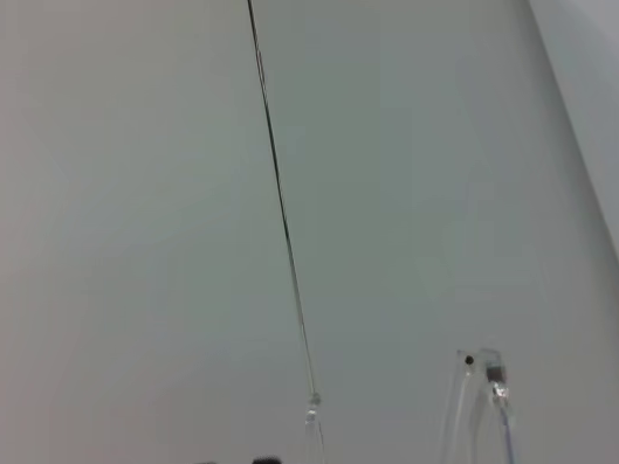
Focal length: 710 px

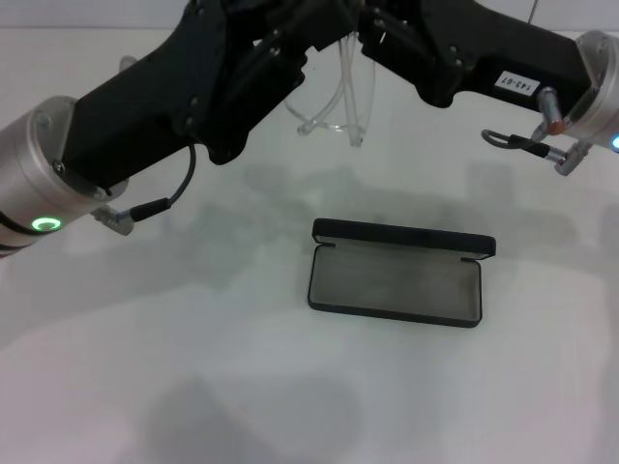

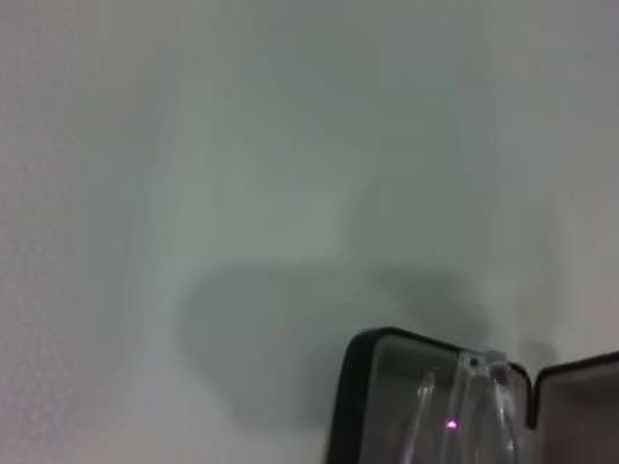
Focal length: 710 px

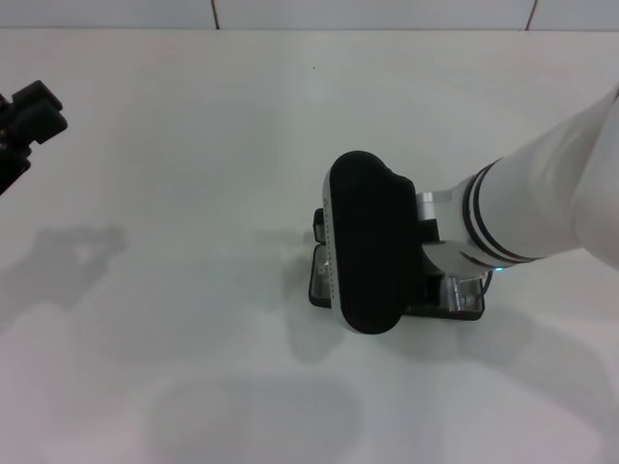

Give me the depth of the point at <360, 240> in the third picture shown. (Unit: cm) around 22.5 centimeters
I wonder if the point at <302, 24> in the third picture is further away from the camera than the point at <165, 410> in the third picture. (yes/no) yes
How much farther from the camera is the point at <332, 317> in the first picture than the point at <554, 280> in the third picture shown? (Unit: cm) 55.6 centimeters
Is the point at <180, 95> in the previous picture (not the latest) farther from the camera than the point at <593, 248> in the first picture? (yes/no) no
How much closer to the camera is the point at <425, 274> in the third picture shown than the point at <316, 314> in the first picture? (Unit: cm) 57.8 centimeters
